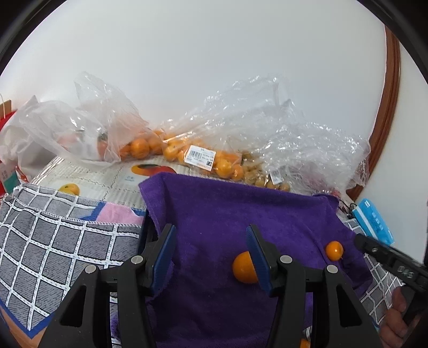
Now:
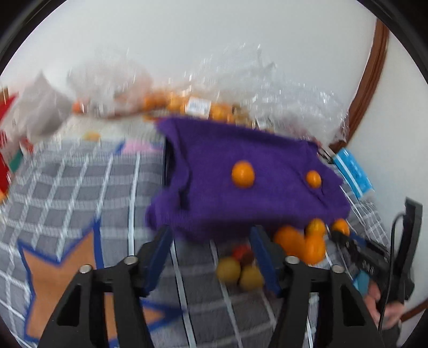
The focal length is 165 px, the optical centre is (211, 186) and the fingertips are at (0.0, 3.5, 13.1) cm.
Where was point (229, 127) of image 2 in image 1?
[236, 186]
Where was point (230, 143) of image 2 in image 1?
[235, 208]
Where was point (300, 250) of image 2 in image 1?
out of view
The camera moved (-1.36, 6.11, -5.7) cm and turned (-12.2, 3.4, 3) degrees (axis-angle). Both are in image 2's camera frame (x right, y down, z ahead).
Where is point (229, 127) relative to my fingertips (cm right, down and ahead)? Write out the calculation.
Match in image 1: (236, 186)
Lens distortion: too large to triangulate
Estimated depth: about 29.9 cm
Right of the camera: about 3.5 cm
Down from the camera: about -11.2 cm
Offset = (right, down, depth) - fingertips = (3.5, -11.2, 29.9) - (0.0, 3.5, 13.1) = (3.5, -14.7, 16.8) cm
Is that point where the fingertips would close? no
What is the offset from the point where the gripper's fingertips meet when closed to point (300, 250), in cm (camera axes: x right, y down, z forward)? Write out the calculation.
Match in image 1: out of view, so can't triangulate
Estimated depth: about 15.1 cm
Right of the camera: about 9.6 cm
Down from the camera: about 7.0 cm
Offset = (right, down, depth) - fingertips = (9.6, 7.0, 15.1) - (0.0, 3.5, 13.1) = (9.6, 3.5, 2.0) cm
Is that point where the fingertips would close? no
